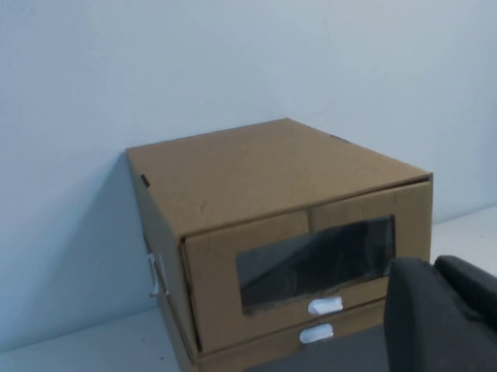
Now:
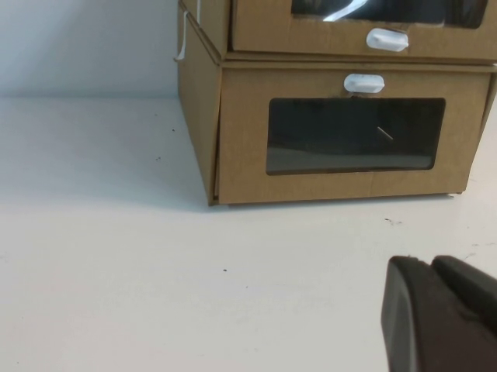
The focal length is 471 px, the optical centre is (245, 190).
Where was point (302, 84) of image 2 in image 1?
[266, 352]
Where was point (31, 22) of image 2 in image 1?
[16, 286]
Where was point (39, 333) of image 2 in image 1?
out of view
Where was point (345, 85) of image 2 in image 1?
[301, 340]
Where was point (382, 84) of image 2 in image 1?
[331, 332]
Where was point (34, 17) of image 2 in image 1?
[18, 282]
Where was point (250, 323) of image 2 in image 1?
out of view
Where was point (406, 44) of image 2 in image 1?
[341, 305]
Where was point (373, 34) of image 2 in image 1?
[312, 305]
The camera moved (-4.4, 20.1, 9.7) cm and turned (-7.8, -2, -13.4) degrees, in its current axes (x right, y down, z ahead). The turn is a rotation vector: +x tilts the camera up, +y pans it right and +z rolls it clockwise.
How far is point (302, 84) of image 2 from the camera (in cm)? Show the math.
In image 1: (266, 352)
Lens distortion: small
Corrected for the turn = (266, 352) rotated by (7.8, 2, 13.4) degrees = (252, 286)
Disparity in y = 286 − 84 = 202 px
Pixels from centre = 286 − 190 = 96 px
Depth = (focal length × move down − pixels from centre × move ahead) / disparity = (471 × 20.1 − 96 × 9.7) / 202 = (9467.1 − 931.2) / 202 = 8535.9 / 202 = 42.3 cm
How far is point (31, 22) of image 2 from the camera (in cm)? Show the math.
In image 1: (16, 286)
Lens distortion: small
Corrected for the turn = (16, 286) rotated by (7.8, 2, 13.4) degrees = (30, 168)
Disparity in y = 168 − 22 = 146 px
Pixels from centre = 168 − 190 = -22 px
Depth = (focal length × move down − pixels from centre × move ahead) / disparity = (471 × 20.1 − (-22) × 9.7) / 146 = (9467.1 − (-213.4)) / 146 = 9680.5 / 146 = 66.3 cm
